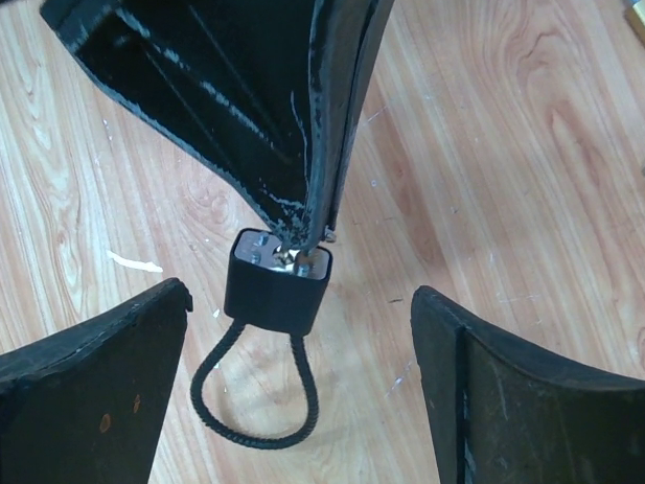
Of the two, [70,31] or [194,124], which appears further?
[194,124]

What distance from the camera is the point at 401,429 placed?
23.9 centimetres

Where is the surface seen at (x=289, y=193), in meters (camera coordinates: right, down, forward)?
(-0.009, -0.013, 0.119)

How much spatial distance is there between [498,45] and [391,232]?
12.1cm

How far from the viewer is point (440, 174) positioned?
0.807 ft

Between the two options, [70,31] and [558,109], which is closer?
[70,31]

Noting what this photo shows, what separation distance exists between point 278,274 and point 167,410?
14.9 cm

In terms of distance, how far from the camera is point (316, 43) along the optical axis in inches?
3.00

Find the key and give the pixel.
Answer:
[284, 257]

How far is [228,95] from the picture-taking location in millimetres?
98

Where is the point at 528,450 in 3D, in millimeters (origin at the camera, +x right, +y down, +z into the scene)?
(30, 30, 65)

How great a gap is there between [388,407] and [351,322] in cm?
4.9

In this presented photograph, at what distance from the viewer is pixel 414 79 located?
0.819 feet

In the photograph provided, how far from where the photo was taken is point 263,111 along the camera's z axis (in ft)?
0.333

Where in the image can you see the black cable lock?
[279,290]

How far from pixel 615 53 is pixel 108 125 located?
11.31 inches

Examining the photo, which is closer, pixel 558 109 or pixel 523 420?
pixel 523 420

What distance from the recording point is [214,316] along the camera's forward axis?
24.5 centimetres

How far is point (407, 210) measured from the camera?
0.245 meters
